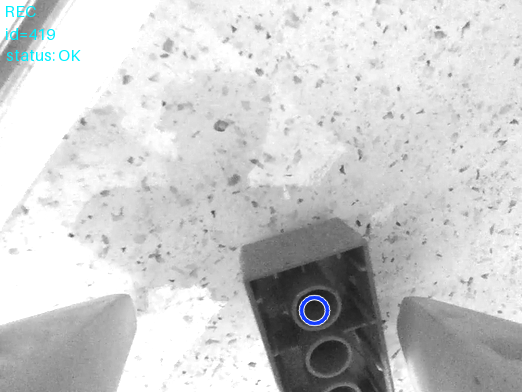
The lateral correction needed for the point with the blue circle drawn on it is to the right.
